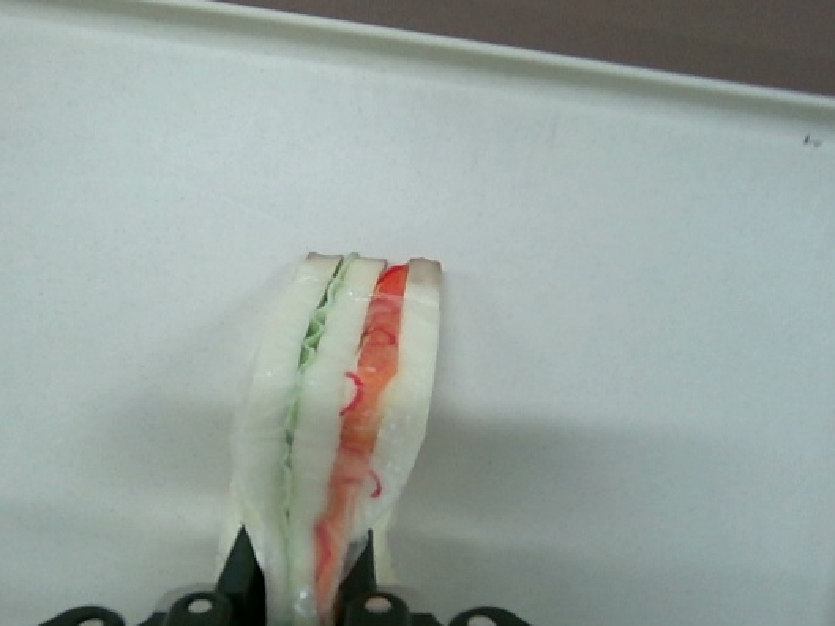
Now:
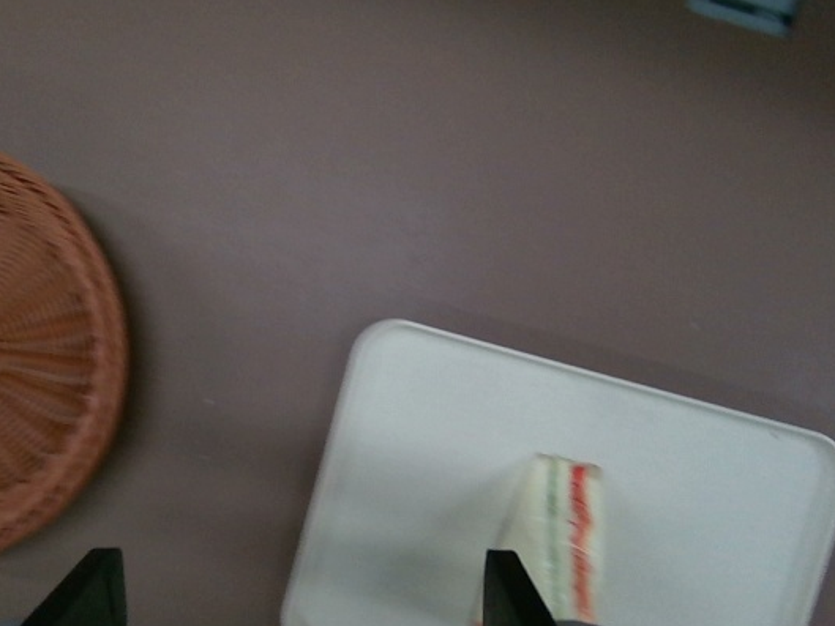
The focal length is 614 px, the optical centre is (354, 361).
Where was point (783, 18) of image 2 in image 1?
out of view
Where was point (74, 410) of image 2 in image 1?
out of view
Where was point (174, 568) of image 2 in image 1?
out of view
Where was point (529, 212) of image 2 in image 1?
out of view
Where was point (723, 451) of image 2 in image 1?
[705, 191]
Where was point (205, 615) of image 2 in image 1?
out of view
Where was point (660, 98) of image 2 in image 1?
out of view
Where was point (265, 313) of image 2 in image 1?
out of view
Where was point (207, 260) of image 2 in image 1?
out of view
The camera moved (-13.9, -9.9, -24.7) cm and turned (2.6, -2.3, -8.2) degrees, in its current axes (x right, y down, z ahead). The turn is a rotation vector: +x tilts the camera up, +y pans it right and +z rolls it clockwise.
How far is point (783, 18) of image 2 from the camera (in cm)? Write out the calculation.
Match in image 1: out of view, so can't triangulate
Depth by eye ~ 44.4 cm
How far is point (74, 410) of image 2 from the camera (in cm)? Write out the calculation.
Match in image 1: out of view, so can't triangulate
Depth by eye ~ 44.4 cm
